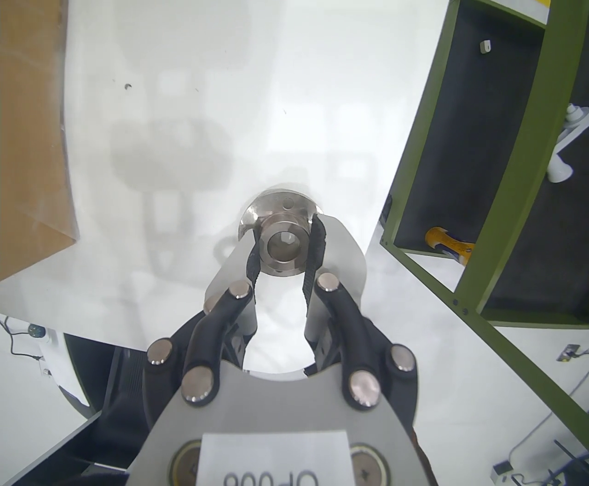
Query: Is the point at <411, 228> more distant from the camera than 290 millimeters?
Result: yep
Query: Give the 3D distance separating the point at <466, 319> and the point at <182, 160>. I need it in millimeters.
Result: roughly 494 millimeters
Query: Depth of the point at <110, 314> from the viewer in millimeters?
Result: I'd estimate 178 millimeters.
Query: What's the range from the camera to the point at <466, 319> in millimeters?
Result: I'd estimate 371 millimeters.
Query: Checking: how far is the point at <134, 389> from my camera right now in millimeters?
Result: 618 millimeters, roughly.
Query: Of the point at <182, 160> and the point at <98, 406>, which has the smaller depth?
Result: That's the point at <182, 160>.
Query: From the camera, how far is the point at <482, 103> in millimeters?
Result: 538 millimeters, roughly.
